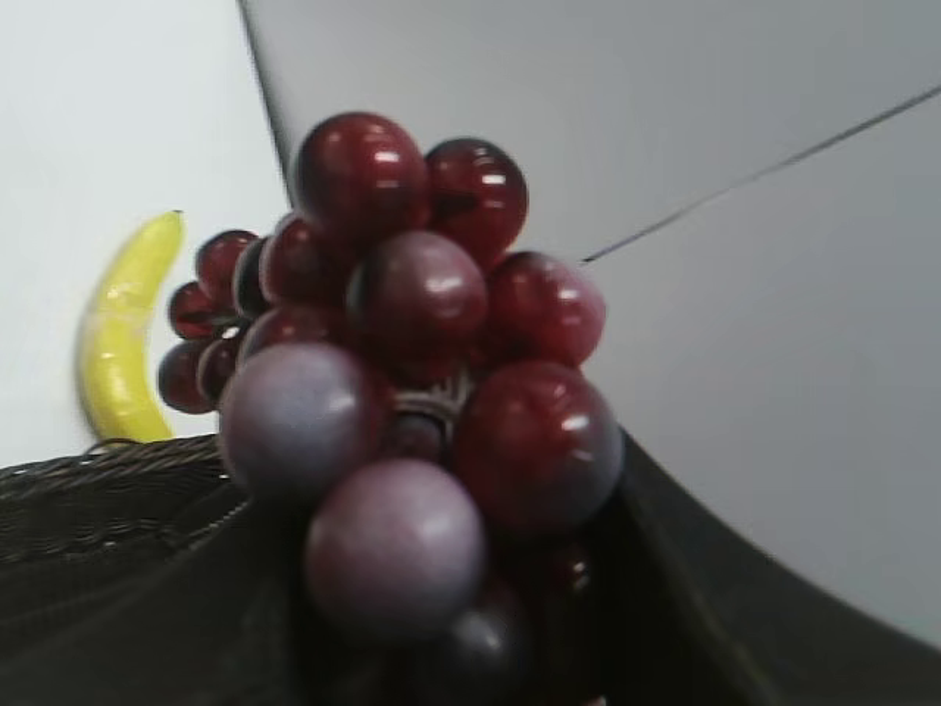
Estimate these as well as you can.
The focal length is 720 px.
Query: Looking at the picture, what's the actual width of the grape @ column 393, row 555, in cm? Reply in plain English.
Result: 2.0 cm wide.
Query: distance from the yellow fruit @ column 122, row 411 to the grape @ column 393, row 555, in cm? Reply in plain English.
Result: My estimate is 41.8 cm.
